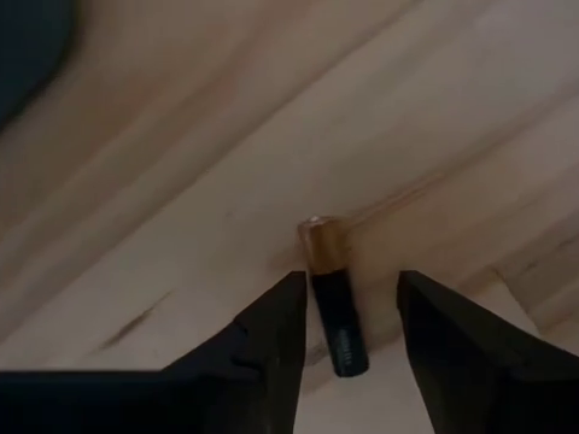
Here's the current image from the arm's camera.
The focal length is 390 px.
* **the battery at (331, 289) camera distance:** 102 millimetres
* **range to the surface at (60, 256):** 123 millimetres
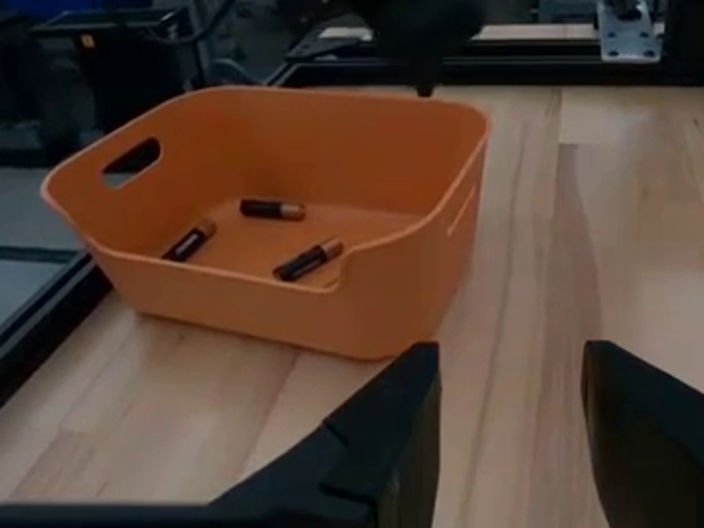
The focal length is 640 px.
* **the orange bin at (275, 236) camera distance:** 406 millimetres
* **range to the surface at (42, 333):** 347 millimetres
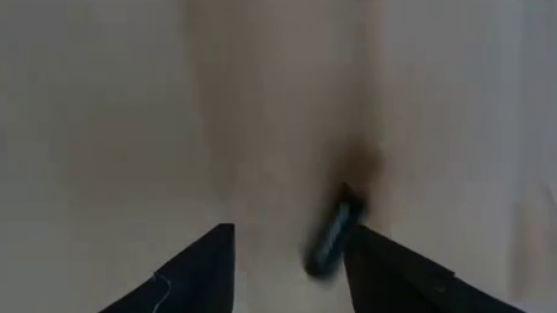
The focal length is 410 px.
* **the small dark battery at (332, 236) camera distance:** 127 millimetres
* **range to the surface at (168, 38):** 105 millimetres
